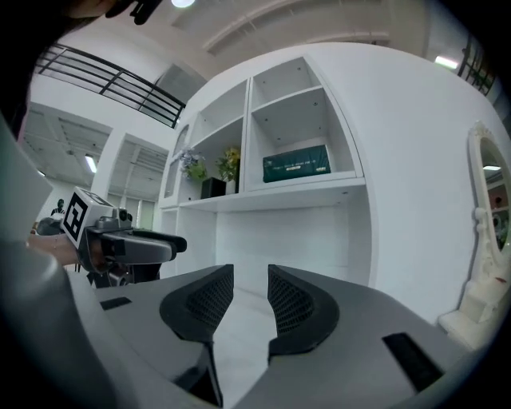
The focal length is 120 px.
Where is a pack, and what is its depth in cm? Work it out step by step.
Pixel: (297, 162)
Endpoints: (262, 169), (327, 158)
Size in pixels = √((327 - 262)² + (169 - 158)²) = 66 px
Physical size ≈ 15.6 cm
Depth = focal length · physical size / size in pixels = 120 · 15.6 / 66 = 28.4 cm
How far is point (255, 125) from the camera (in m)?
0.40
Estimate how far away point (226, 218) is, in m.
0.69
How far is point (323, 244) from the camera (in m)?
0.41
